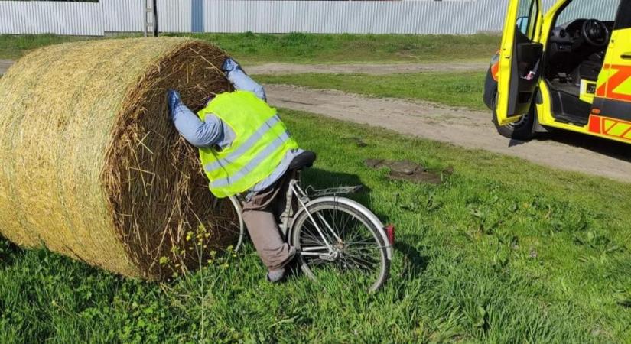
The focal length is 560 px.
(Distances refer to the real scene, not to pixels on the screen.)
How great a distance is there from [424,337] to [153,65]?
2479mm

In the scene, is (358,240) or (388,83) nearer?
(358,240)

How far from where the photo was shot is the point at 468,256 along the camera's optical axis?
4.39 metres

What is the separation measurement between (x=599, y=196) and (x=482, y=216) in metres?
1.85

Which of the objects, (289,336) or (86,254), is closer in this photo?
(289,336)

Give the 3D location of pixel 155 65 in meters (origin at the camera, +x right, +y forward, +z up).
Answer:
(-1.08, 3.79, 0.72)

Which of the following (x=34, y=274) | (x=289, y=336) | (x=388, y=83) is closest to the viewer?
(x=289, y=336)

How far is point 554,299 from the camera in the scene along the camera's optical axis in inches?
151

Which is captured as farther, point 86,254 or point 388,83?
point 388,83

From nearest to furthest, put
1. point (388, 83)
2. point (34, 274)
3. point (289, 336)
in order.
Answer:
point (289, 336)
point (34, 274)
point (388, 83)

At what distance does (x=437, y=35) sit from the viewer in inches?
1145

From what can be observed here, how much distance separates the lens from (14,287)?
367 cm

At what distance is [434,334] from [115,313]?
197cm

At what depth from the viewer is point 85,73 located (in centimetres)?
387

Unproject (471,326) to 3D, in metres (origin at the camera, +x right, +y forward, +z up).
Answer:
(0.93, 3.33, -0.92)

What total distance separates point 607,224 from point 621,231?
0.18 meters

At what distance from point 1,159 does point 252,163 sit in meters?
1.81

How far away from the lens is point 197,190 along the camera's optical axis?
4332 mm

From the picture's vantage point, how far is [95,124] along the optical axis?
11.8 ft

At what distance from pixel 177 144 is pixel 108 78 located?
65cm

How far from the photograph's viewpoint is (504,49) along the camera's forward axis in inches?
305

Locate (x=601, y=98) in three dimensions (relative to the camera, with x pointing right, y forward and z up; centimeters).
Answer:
(382, 745, 98)

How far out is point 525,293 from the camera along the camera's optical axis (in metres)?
3.85
